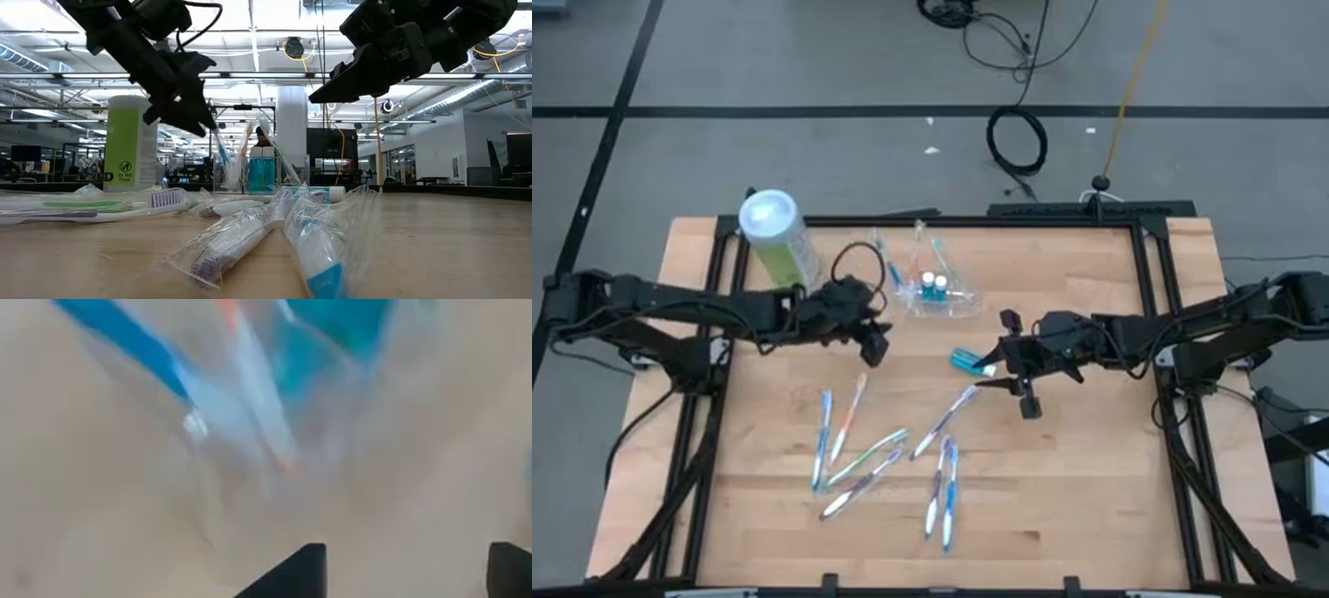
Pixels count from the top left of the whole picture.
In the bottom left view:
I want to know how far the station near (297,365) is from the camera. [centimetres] 22.0cm
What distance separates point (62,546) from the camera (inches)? 8.6in
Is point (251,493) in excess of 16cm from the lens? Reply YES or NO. YES
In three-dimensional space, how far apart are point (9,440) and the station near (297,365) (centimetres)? 12.5cm
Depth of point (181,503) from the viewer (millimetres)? 227mm
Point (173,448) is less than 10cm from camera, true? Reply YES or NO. NO
